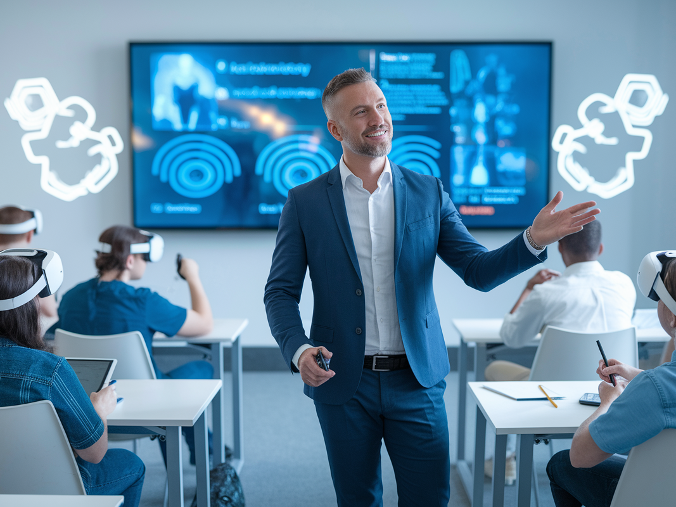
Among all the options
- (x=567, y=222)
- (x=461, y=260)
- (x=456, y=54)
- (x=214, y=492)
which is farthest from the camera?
(x=456, y=54)

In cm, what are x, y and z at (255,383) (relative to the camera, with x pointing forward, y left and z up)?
(419, 64, -102)

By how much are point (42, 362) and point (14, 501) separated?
0.35m

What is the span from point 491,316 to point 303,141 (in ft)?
6.83

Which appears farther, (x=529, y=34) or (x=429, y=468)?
(x=529, y=34)

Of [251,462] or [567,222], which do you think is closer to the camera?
[567,222]

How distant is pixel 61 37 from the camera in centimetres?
414

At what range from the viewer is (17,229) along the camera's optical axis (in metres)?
2.99

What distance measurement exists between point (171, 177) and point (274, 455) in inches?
88.9

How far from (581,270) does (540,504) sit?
43.9 inches

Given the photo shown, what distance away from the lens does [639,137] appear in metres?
4.04

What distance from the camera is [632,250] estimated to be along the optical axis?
13.6 ft

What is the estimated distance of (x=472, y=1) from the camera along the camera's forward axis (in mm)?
3985

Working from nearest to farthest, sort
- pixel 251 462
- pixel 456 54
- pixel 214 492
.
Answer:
pixel 214 492
pixel 251 462
pixel 456 54

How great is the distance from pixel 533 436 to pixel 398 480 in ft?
1.51

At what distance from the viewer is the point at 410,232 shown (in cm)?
147

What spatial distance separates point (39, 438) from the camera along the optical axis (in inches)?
54.2

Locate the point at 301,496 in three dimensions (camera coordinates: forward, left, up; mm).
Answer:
(2568, 176, -1176)

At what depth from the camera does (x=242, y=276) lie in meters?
4.31

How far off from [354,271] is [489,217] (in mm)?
2898

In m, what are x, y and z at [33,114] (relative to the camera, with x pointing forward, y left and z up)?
(4.21, 2.36, 1.08)

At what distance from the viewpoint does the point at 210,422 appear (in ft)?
11.3

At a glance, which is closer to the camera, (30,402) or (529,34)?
(30,402)
